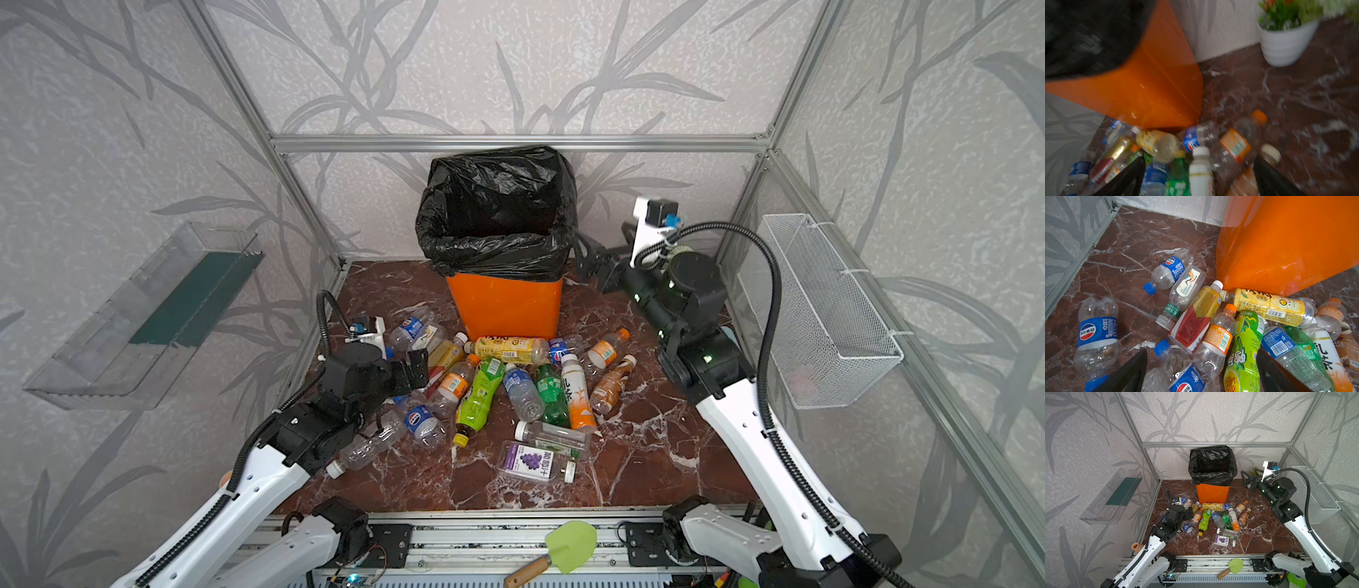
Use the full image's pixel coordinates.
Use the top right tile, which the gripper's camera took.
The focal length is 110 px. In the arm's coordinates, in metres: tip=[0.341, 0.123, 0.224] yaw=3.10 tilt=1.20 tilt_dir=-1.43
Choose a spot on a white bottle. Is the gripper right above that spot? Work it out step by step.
White bottle: pixel (1200, 167)
Spot straight below the gripper: (1233, 180)
Gap right in the picture ~ -0.060 m
Gap up in the picture ~ 0.023 m
Picture right, in the arm's axes = (cos(yaw), sin(yaw)) = (cos(3.10), sin(3.10)) = (-0.999, 0.042)
Picture up, in the arm's axes = (-sin(yaw), cos(yaw)) = (-0.042, -0.999)
Move = gap right * picture right + gap up * picture up = -0.060 * (-0.999, 0.042) + 0.023 * (-0.042, -0.999) = (0.059, -0.025) m
Target = tip + move = (0.341, 0.123) + (0.059, -0.025) = (0.400, 0.098) m
Length of the move = sqrt(0.059**2 + (-0.025)**2) = 0.064 m
Lined up (within 0.02 m)? 0.064 >= 0.02, so no
